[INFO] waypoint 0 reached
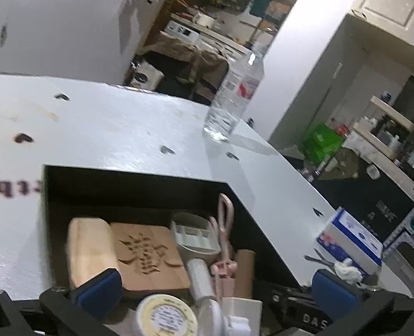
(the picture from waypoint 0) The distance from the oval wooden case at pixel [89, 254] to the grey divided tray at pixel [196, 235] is 12 cm.
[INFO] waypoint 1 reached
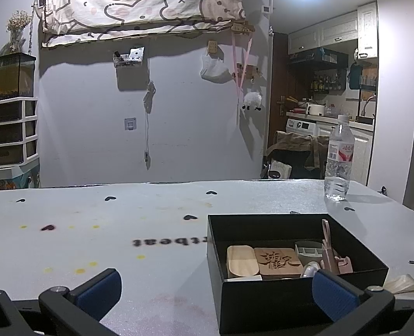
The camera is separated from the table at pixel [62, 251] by 42 cm.
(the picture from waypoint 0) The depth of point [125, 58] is 114 cm.
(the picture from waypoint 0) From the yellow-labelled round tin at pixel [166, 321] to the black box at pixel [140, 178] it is 13 cm.
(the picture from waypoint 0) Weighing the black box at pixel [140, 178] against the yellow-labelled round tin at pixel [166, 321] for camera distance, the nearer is the yellow-labelled round tin.
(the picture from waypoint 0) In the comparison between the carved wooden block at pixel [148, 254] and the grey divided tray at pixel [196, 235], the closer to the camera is the carved wooden block.
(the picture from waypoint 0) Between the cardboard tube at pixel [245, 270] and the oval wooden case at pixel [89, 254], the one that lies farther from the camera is the cardboard tube.
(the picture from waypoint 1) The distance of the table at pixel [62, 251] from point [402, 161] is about 198 cm.
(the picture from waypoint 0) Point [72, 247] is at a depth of 20 cm.
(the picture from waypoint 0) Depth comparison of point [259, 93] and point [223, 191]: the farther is point [259, 93].
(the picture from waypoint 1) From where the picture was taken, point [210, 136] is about 137 cm away.
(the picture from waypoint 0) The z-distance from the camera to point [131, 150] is 42 cm.
